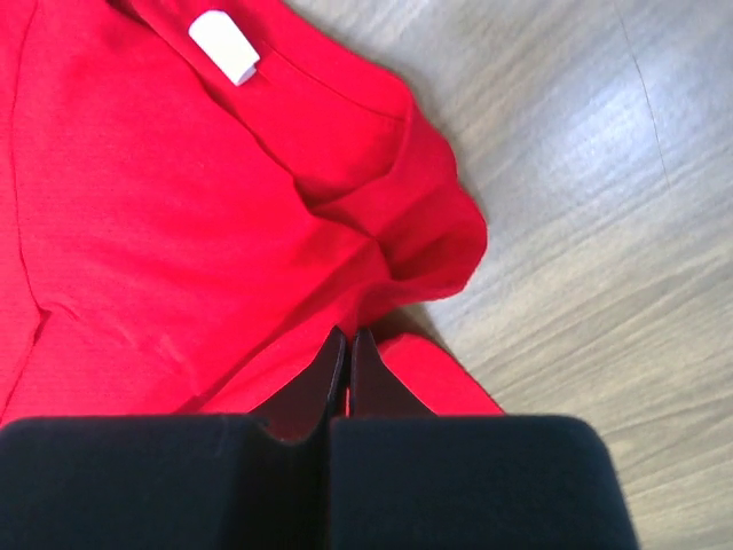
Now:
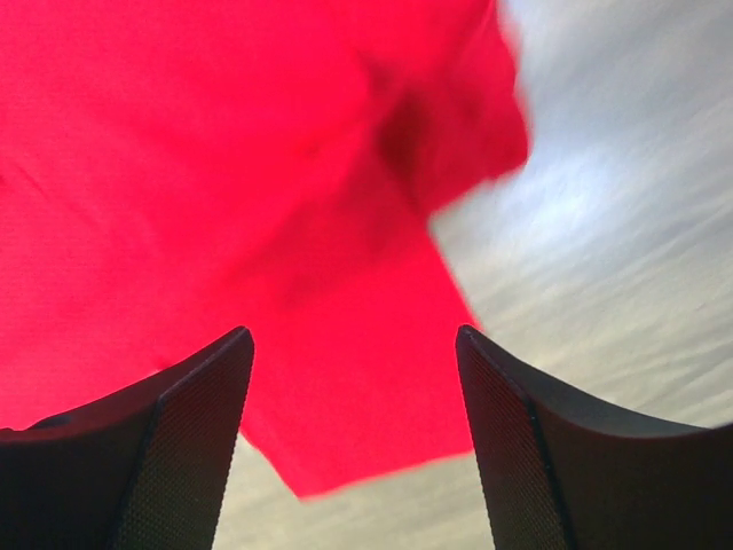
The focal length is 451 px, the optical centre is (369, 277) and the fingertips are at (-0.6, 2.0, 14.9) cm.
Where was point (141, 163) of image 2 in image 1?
[151, 291]
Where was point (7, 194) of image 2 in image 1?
[57, 325]
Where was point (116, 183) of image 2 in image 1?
[137, 309]
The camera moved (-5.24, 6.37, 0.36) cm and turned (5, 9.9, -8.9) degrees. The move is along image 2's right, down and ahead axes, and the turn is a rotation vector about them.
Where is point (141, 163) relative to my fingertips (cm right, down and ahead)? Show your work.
Same point in image 1: (151, 291)
Lens distortion: small
Without the rotation = (151, 291) rotated by (-5, -9.9, 8.9) degrees = (42, 290)
Disparity in y = 290 - 163 = 127 px
Pixels from centre = 290 - 277 = 13 px
Depth = (focal length * move down - pixels from centre * move ahead) / disparity = (451 * 6.37 - 13 * 0.36) / 127 = (2872.87 - 4.68) / 127 = 2868.19 / 127 = 22.6 cm
Right of the camera ≈ -11.6 cm
Down from the camera ≈ -5.8 cm
From the fingertips = (right, down, depth) - fingertips = (-11.6, -5.8, 22.6) - (-0.6, 2.0, 14.9) = (-11.0, -7.8, 7.7) cm
If I closed now, would that point be between the fingertips? no
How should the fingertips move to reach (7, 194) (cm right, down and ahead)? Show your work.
Same point in image 1: (57, 325)
Lens distortion: small
Without the rotation = (57, 325) rotated by (-5, -9.9, 8.9) degrees = (-87, 312)
Disparity in y = 312 - 194 = 118 px
Pixels from centre = 312 - 277 = 35 px
Depth = (focal length * move down - pixels from centre * move ahead) / disparity = (451 * 6.37 - 35 * 0.36) / 118 = (2872.87 - 12.6) / 118 = 2860.27 / 118 = 24.2 cm
Right of the camera ≈ -19.7 cm
Down from the camera ≈ -4.5 cm
From the fingertips = (right, down, depth) - fingertips = (-19.7, -4.5, 24.2) - (-0.6, 2.0, 14.9) = (-19.1, -6.5, 9.3) cm
If I closed now, would that point be between the fingertips? no
